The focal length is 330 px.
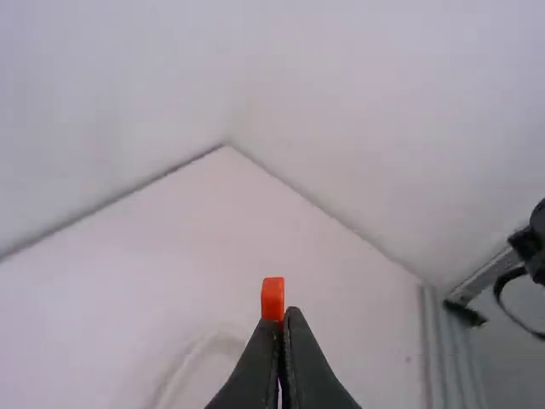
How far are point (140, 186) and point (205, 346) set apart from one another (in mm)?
377

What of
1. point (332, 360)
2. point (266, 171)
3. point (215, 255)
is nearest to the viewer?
point (332, 360)

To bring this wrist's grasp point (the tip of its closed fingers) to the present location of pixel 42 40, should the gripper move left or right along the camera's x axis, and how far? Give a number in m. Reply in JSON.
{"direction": "left", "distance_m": 0.240}

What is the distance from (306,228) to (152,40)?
546mm

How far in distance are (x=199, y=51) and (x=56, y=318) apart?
1.570ft

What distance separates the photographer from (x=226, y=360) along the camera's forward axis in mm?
477

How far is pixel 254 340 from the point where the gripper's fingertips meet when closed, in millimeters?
23

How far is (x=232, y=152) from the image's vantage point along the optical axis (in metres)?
0.97

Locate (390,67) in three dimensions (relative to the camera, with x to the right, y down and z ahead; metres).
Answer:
(0.260, -0.329, 0.777)

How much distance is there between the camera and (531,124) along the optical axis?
724 millimetres

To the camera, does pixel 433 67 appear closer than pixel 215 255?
No

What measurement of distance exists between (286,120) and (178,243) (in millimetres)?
479

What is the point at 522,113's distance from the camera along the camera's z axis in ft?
2.37

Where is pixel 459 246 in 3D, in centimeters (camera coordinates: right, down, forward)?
(47.6, 10.3, 87.6)

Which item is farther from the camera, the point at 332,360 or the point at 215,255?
the point at 215,255

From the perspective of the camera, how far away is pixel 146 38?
461 millimetres

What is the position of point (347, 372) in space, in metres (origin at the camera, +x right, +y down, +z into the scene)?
(0.118, 0.286, 0.572)

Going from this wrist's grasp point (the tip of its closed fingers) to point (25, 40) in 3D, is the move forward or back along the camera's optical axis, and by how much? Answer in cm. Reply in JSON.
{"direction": "forward", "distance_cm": 22.4}

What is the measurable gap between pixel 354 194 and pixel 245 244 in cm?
38.1

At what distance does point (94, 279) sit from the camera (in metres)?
0.47

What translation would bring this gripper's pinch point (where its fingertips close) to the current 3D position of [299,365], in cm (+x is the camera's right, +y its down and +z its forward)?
(0.3, -0.4, -3.2)

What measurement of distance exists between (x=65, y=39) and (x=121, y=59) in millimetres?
91

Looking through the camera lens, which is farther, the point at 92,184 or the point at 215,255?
the point at 215,255

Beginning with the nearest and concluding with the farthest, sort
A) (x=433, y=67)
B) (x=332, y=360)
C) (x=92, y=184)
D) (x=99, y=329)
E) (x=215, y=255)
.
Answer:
(x=99, y=329), (x=92, y=184), (x=332, y=360), (x=215, y=255), (x=433, y=67)

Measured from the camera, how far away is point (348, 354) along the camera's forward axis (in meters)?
0.61

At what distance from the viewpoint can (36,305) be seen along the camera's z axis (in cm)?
41.2

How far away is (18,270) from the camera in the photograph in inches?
17.05
